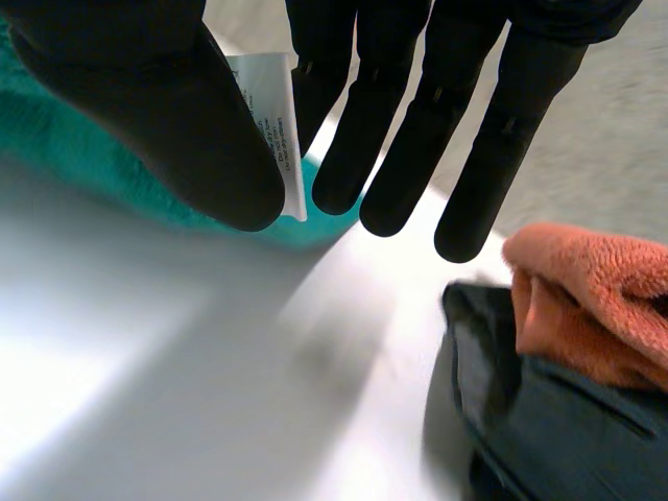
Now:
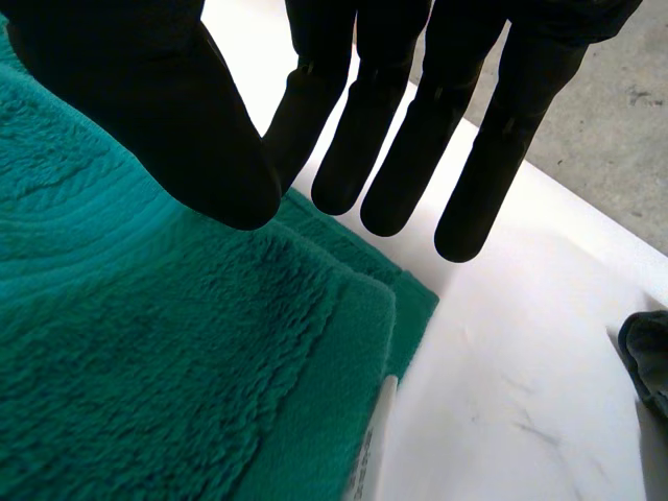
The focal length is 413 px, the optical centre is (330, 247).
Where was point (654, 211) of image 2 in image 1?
[503, 212]
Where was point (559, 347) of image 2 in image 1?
[401, 305]
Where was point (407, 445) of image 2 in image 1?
[301, 348]
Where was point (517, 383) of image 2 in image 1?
[368, 323]
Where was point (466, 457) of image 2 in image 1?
[332, 355]
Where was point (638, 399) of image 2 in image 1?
[445, 332]
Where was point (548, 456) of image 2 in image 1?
[379, 356]
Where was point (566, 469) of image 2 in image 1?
[388, 362]
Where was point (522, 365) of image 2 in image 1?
[373, 314]
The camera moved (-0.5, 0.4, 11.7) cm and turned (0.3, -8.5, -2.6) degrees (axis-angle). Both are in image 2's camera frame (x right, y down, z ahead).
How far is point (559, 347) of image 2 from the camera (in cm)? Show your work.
Match in image 1: (401, 305)
Lens distortion: small
Corrected for the turn = (401, 305) rotated by (-0.3, 8.5, 2.6) degrees = (463, 314)
Parallax in x = 463 - 559 = -96 px
Pixels from centre = 463 - 330 = 133 px
Depth = (focal length * move right - pixels from centre * move ahead) / parallax = (413 * (-0.5) - 133 * 11.7) / (-96) = (-206.5 - 1556.1) / (-96) = -1762.6 / (-96) = 18.4 cm
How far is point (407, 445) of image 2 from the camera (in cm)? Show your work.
Match in image 1: (301, 348)
Lens distortion: small
Corrected for the turn = (301, 348) rotated by (-0.3, 8.5, 2.6) degrees = (358, 350)
Parallax in y = 350 - 445 = -95 px
Pixels from centre = 350 - 247 = 103 px
Depth = (focal length * move down - pixels from centre * move ahead) / parallax = (413 * 0.4 - 103 * 11.7) / (-95) = (165.2 - 1205.1) / (-95) = -1039.9 / (-95) = 10.9 cm
